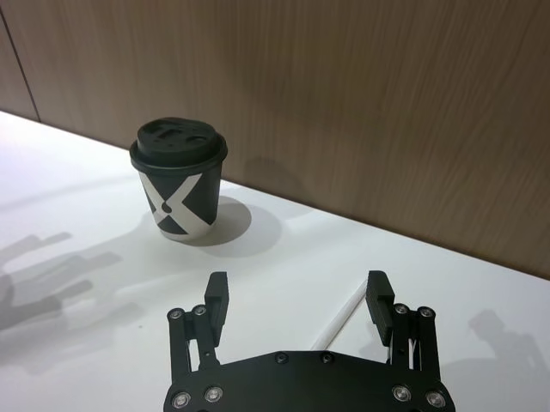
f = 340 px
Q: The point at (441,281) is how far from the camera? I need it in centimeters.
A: about 33.1cm
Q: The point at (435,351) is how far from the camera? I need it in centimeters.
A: about 13.2cm
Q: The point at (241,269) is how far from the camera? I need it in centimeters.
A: about 32.7cm
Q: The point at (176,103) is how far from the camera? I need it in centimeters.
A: about 42.8cm
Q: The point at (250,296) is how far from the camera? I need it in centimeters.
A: about 30.2cm
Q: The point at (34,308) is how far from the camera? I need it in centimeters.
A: about 27.7cm
